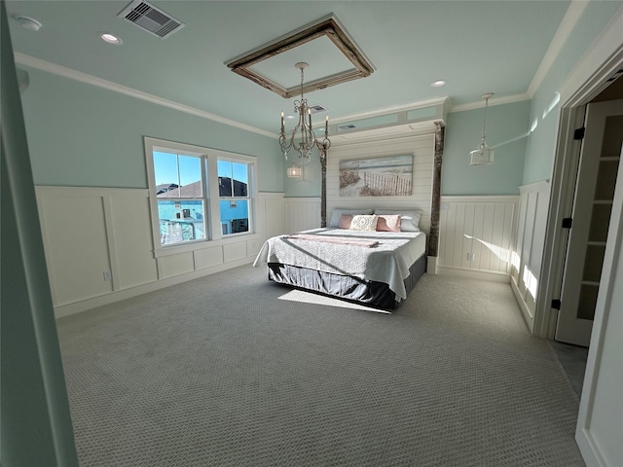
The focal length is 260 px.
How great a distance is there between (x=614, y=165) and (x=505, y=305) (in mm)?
1695

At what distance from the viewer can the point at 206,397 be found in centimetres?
169

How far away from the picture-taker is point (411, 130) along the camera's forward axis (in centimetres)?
419

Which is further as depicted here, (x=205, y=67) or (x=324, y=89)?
(x=324, y=89)

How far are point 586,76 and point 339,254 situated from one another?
7.79 ft

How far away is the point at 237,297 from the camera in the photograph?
3352 mm

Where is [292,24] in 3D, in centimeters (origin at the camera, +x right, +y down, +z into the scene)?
(-15, -165, 208)

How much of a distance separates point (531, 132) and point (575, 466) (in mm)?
3460

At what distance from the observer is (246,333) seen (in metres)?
2.46

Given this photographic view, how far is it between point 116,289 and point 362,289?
3016 millimetres

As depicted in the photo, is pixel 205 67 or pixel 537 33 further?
pixel 205 67

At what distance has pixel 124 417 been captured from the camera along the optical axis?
1544mm

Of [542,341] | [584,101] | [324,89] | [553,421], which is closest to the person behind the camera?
[553,421]

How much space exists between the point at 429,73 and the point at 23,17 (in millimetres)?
3510

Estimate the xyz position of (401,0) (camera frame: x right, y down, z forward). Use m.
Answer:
(0.63, -1.63, 1.84)

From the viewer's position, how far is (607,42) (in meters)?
1.41

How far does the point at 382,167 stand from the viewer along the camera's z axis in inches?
184

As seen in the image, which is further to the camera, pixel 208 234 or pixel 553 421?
pixel 208 234

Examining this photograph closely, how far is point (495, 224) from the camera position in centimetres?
380

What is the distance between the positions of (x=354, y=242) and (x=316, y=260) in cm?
52

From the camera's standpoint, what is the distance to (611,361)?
1.17 m

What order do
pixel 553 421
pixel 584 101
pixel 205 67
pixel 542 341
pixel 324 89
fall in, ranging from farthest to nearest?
pixel 324 89
pixel 205 67
pixel 542 341
pixel 584 101
pixel 553 421

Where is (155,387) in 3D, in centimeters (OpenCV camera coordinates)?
(-106, 104, 178)
